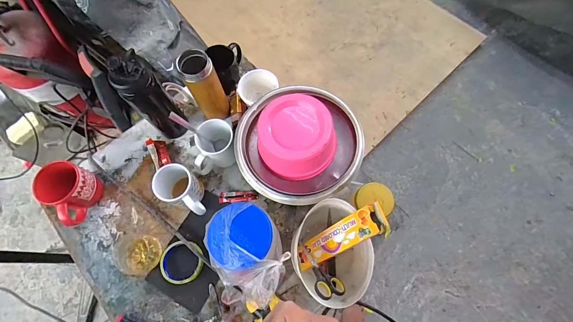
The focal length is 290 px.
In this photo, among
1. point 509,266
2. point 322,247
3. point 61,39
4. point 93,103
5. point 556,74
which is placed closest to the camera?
point 322,247

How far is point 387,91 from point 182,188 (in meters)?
1.30

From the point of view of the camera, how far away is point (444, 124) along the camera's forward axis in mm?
1545

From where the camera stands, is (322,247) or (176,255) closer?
(322,247)

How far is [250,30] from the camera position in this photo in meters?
1.96

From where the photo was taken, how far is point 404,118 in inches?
60.84

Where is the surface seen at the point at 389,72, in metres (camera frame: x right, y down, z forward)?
(0.565, -0.484, 1.619)

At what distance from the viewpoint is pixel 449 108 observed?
1.59 m

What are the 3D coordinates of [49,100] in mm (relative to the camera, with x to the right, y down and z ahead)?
(-1032, -264, 1281)

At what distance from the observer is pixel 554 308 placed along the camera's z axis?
1.26 m

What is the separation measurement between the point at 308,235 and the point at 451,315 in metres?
1.00

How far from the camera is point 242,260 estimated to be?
1.655 ft

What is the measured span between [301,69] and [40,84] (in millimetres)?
1205

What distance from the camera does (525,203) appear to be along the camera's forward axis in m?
1.38

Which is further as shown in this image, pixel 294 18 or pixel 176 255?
pixel 294 18

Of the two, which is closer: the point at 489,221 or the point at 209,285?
the point at 209,285

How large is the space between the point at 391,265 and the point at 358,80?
0.95 m

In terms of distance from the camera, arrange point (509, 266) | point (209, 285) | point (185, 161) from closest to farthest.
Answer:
point (209, 285), point (185, 161), point (509, 266)

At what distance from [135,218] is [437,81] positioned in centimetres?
158.6

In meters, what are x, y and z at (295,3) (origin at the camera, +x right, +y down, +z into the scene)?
(0.055, -0.986, 1.838)

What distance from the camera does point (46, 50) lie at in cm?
111.6

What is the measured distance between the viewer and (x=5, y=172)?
1.57m

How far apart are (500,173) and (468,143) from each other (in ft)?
0.70
